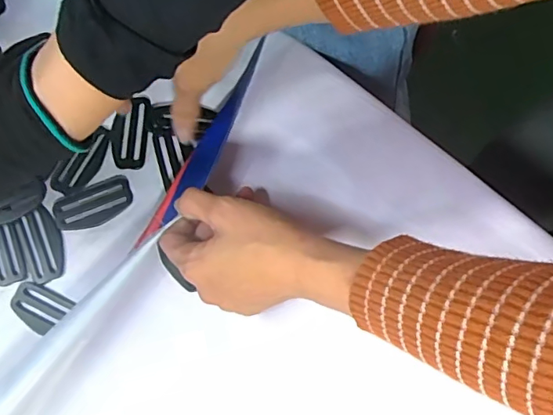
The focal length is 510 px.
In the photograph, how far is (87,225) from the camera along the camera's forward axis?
386mm

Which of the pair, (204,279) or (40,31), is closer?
(204,279)

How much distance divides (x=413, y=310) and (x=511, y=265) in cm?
5.2

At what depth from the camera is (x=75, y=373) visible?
0.367 m

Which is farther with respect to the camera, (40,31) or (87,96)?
(40,31)

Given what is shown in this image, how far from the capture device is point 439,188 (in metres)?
0.388

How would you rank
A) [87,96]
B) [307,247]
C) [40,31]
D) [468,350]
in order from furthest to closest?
[40,31] → [307,247] → [87,96] → [468,350]

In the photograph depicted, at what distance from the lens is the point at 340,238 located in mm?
379

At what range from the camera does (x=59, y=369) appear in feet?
1.190

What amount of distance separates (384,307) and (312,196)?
0.148 m

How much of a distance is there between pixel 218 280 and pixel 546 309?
184 millimetres

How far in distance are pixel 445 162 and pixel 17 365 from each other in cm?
34.7

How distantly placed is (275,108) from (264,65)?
35 mm

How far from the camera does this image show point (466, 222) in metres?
0.382

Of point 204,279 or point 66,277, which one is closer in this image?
point 204,279

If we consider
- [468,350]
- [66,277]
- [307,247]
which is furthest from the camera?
[66,277]

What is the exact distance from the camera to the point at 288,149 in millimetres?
396

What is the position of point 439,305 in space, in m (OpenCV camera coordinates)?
(0.075, 0.045, 0.235)

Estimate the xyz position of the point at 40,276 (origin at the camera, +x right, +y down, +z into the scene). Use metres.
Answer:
(-0.175, 0.051, 0.378)

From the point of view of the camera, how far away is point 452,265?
0.249m

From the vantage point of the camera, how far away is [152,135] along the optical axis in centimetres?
39.2

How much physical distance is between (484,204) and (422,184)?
4.9cm

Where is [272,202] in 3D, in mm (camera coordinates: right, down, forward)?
(-3, -4, 387)
